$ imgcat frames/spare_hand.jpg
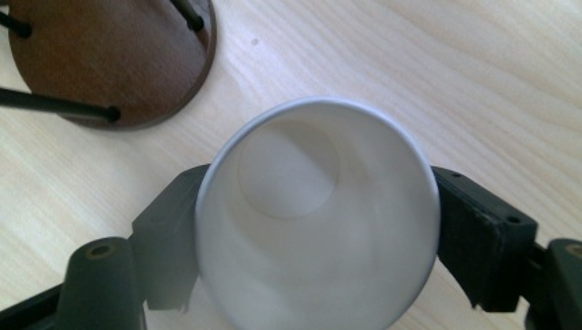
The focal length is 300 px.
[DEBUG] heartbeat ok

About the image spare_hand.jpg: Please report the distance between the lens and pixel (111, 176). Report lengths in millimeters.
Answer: around 167mm
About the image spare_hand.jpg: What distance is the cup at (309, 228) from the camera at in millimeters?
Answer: around 141mm
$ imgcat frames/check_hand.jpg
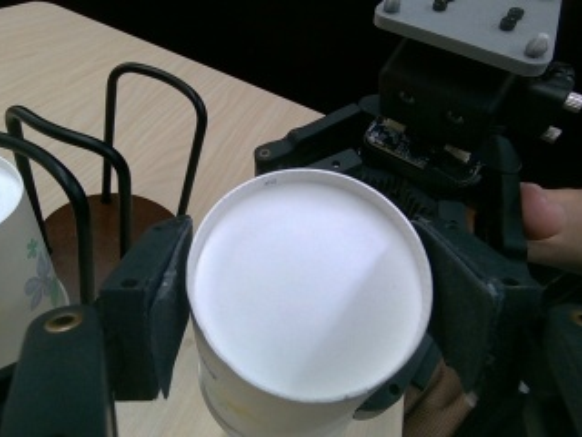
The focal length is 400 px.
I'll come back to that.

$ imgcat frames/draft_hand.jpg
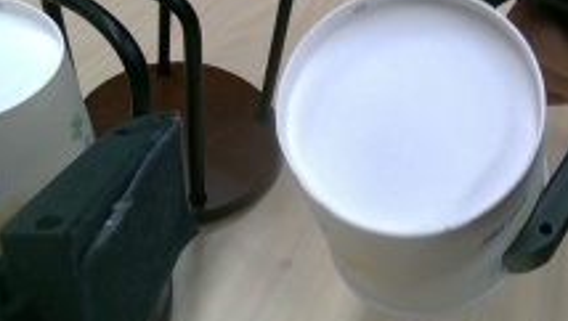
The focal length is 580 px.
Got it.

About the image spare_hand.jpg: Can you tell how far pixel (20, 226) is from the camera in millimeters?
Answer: around 168mm
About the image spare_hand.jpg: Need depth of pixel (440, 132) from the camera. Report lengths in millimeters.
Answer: around 164mm
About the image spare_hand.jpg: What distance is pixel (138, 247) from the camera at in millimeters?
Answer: around 65mm
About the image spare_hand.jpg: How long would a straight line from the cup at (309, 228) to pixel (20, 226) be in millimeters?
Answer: around 165mm
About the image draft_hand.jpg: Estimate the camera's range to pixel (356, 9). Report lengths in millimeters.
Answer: around 118mm
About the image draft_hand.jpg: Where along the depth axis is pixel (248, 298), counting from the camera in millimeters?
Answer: around 265mm
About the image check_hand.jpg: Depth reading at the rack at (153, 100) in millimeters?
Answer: around 452mm
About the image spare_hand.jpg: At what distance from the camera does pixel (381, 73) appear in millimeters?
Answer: around 164mm
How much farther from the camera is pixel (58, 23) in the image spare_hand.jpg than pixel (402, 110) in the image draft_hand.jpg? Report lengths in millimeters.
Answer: 42mm
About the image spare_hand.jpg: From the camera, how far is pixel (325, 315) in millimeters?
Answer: around 86mm
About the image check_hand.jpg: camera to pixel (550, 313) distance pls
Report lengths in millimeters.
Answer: around 69mm
